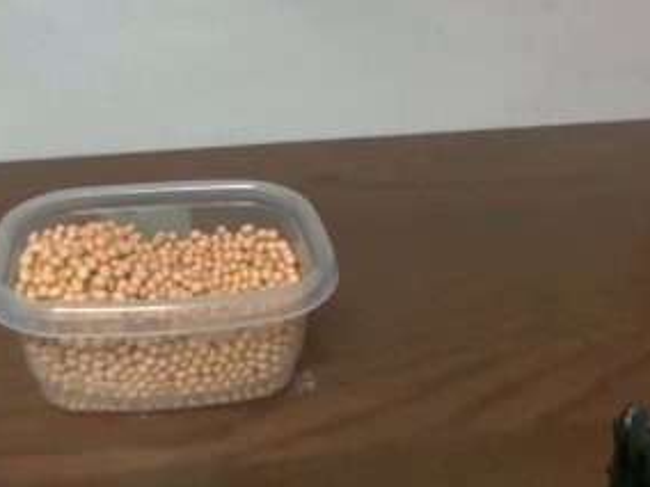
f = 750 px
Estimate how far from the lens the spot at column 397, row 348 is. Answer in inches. It's about 16.1 inches away.
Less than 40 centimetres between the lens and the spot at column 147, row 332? yes
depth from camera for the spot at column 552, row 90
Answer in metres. Looks like 0.709 metres.
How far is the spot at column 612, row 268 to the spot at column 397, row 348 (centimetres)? Somewhere around 17.4 centimetres.
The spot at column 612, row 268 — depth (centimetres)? Around 50.0 centimetres.
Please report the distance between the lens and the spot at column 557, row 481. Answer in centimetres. About 33.6 centimetres.
